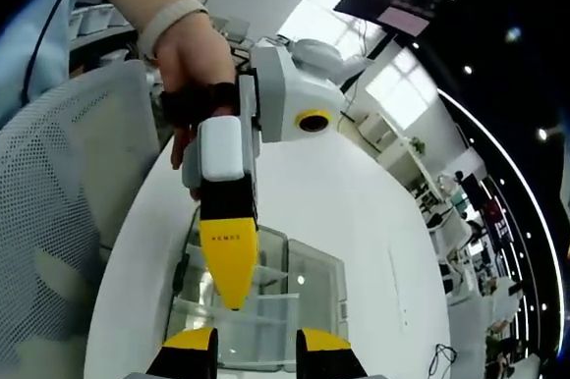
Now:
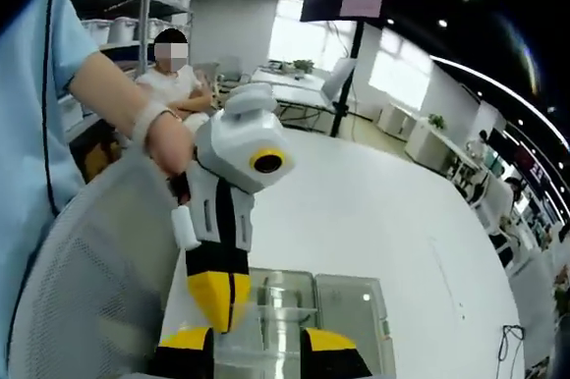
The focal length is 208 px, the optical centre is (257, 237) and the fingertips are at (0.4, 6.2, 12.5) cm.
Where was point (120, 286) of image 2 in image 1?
[67, 208]
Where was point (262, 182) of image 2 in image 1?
[282, 136]
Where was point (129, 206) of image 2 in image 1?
[105, 119]
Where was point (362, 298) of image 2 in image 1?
[325, 275]
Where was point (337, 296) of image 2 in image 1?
[305, 266]
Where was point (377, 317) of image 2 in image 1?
[337, 298]
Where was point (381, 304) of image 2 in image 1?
[342, 287]
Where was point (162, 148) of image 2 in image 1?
[192, 48]
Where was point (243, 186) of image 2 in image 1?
[266, 131]
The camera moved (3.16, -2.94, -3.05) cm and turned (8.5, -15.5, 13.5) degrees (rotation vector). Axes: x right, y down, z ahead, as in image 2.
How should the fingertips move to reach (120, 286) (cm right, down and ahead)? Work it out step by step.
Same point in image 1: (67, 208)
Lens distortion: too large to triangulate
Depth by eye ≈ 24.8 cm
Right of the camera ≈ -19.7 cm
Down from the camera ≈ 7.1 cm
Offset = (right, down, depth) - fingertips = (-19.7, 7.1, 24.8) - (0.4, 6.2, 12.5) = (-20.1, 0.9, 12.3) cm
Between the fingers? no
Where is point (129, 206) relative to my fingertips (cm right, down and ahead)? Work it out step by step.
Same point in image 1: (105, 119)
Lens distortion: too large to triangulate
Depth by eye ≈ 25.5 cm
Right of the camera ≈ -18.3 cm
Down from the camera ≈ -4.4 cm
Offset = (right, down, depth) - fingertips = (-18.3, -4.4, 25.5) - (0.4, 6.2, 12.5) = (-18.7, -10.6, 13.0) cm
Between the fingers? no
